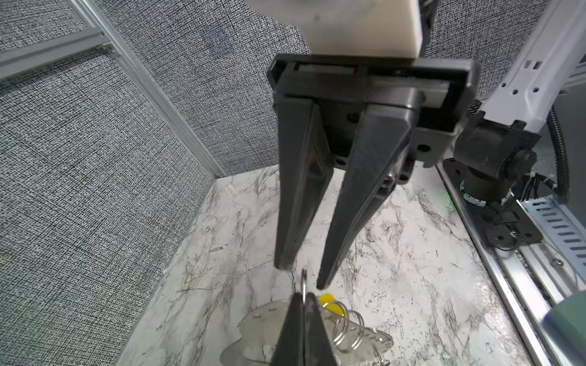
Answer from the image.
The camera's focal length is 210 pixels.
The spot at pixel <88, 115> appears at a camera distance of 19.3 inches.
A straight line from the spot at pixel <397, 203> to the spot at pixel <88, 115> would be 29.3 inches long.
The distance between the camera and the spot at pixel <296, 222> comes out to 4.0 inches.
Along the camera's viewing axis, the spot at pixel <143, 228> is 22.3 inches out.
